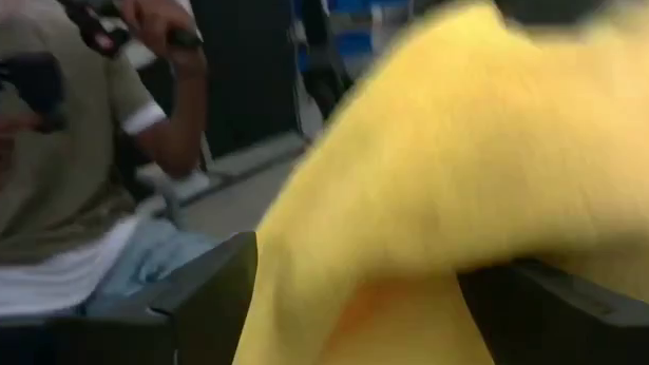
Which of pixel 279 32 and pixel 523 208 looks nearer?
pixel 523 208

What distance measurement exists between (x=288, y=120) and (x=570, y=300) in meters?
2.689

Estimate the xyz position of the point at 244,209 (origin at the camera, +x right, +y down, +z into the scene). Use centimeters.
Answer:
(-45.6, 15.4, 194.8)

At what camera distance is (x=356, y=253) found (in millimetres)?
84

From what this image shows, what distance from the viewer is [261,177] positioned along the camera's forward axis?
223.8 cm

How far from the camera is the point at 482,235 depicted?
0.252ft

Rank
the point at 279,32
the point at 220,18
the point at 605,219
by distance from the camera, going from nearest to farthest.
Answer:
the point at 605,219 < the point at 220,18 < the point at 279,32

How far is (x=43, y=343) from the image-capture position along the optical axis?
1.36 inches

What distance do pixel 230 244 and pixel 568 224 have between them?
8.1cm

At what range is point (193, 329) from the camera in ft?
0.212

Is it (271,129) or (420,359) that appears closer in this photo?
(420,359)

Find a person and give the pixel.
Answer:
(81, 154)

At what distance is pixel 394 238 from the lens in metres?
0.081

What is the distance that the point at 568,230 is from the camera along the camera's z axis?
0.072 m

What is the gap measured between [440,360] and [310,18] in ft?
1.582

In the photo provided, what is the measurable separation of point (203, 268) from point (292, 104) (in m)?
2.661

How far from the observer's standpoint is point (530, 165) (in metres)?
0.074

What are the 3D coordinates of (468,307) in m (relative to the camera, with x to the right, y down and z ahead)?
(0.040, 0.035, 0.095)
